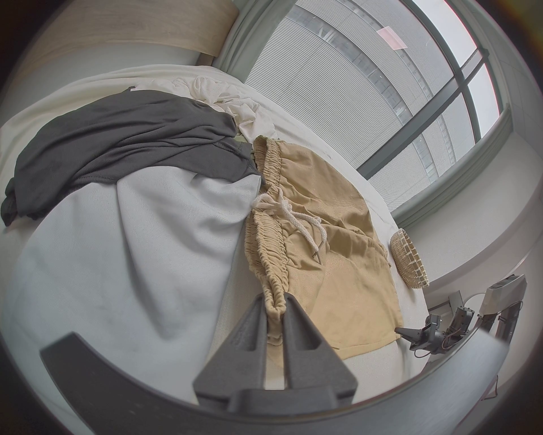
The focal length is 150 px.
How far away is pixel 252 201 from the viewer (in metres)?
0.16

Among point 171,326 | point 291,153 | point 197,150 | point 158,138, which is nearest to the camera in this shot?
point 171,326

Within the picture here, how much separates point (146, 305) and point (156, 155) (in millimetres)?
123

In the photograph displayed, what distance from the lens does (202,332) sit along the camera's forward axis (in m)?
0.09

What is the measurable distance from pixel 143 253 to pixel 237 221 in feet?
0.29

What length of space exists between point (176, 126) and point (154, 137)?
0.099 ft

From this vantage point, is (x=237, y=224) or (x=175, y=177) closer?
(x=175, y=177)

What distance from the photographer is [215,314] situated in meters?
0.10

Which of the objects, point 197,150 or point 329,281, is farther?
point 329,281

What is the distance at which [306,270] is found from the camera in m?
0.13

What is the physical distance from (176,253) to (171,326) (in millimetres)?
54

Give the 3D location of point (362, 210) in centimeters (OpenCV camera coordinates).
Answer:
(21.4, -1.7, 30.6)

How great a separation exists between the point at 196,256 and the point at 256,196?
0.290 feet

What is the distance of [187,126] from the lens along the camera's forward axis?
134mm

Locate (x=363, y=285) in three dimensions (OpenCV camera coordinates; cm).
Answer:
(17.4, 12.6, 23.0)

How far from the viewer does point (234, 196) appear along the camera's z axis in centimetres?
15.0

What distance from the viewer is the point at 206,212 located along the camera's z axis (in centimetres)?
12.3

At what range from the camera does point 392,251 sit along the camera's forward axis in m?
0.46

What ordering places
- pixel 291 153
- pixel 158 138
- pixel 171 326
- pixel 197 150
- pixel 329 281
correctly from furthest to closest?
pixel 291 153
pixel 329 281
pixel 197 150
pixel 158 138
pixel 171 326

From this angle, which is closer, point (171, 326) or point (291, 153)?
point (171, 326)

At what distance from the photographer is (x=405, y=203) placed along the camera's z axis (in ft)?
4.33

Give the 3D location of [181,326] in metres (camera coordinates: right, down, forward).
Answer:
(-0.064, 0.078, 0.079)

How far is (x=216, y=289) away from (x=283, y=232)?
0.08 m
